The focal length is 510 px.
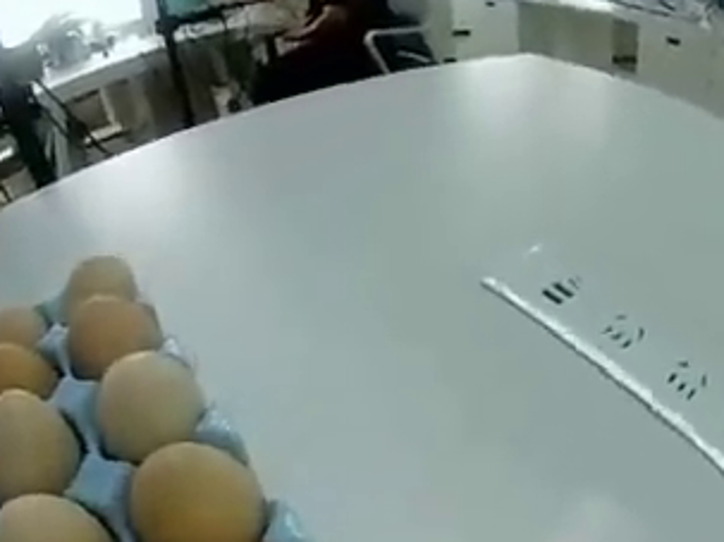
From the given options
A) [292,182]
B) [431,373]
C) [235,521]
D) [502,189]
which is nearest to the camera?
[235,521]

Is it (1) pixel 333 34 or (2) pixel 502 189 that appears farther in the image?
(1) pixel 333 34

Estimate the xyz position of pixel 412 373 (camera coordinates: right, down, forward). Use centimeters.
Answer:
(2.2, 4.4, 21.3)

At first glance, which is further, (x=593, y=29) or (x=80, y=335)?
(x=593, y=29)

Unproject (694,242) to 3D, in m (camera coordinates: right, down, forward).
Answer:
(0.232, -0.029, 0.294)

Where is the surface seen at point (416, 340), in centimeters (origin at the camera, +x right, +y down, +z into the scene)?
(2.6, 3.2, 23.1)

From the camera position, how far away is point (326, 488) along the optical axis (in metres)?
0.167

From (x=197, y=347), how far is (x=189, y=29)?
175.4 cm

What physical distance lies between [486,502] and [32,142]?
0.767 metres

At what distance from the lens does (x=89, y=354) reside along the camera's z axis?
17.6 cm

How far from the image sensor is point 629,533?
0.461ft

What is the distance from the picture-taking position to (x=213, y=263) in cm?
30.1

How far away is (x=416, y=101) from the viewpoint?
0.569 meters

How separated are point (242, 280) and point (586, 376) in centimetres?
19.1

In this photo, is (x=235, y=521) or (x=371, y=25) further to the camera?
(x=371, y=25)

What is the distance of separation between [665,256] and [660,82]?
2.250 m

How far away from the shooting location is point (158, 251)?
0.321 metres

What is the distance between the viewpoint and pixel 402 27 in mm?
1830

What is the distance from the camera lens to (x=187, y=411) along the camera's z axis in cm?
14.9

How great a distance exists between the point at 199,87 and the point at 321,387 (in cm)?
209.7

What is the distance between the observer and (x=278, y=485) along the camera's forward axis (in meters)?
0.169

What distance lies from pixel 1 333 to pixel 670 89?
2518 mm

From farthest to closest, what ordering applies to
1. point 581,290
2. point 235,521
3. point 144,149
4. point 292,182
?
point 144,149
point 292,182
point 581,290
point 235,521
